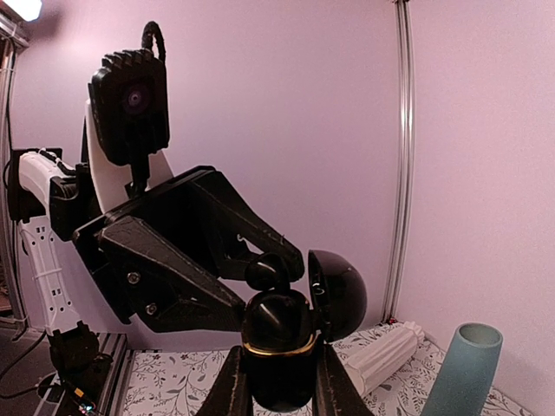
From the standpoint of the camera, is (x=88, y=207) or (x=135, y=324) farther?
(x=135, y=324)

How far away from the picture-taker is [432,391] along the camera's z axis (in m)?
0.330

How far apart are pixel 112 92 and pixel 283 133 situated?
0.569 metres

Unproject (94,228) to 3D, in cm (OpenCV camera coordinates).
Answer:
(-10.0, 1.2, 13.9)

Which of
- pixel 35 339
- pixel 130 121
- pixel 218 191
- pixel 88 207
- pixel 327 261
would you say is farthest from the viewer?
pixel 35 339

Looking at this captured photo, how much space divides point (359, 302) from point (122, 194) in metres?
0.138

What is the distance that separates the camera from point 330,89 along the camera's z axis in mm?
675

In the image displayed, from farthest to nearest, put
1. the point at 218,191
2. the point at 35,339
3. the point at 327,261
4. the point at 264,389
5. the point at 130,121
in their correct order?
the point at 35,339 > the point at 218,191 > the point at 130,121 > the point at 327,261 > the point at 264,389

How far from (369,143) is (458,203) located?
0.269 metres

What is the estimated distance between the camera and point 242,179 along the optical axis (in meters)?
0.653

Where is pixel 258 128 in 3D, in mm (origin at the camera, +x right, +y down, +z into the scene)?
(-44, -174, 646)

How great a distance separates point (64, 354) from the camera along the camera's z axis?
34.8cm

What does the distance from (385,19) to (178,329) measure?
2.894ft

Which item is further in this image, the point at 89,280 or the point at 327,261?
the point at 89,280

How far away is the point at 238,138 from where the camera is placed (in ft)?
2.089

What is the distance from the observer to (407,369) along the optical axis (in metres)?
0.536

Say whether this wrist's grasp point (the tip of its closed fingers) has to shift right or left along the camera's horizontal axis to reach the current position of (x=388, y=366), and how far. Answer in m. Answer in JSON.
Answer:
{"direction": "right", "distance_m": 0.208}

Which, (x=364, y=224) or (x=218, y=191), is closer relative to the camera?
(x=218, y=191)

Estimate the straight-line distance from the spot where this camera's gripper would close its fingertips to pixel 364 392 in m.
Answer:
0.472

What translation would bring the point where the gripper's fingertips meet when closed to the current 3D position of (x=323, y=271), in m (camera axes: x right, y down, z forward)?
(0.013, -0.031, 0.001)

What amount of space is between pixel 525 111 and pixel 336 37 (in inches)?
18.85

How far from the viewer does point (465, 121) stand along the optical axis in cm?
55.6

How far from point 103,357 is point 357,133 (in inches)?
31.37

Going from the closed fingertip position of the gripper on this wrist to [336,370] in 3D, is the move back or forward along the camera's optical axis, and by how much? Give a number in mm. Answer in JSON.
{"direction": "back", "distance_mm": 21}

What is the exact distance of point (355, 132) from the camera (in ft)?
2.322

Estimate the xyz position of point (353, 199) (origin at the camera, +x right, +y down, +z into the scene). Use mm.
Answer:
(189, -18, 732)

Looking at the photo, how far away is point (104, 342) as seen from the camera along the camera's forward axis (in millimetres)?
573
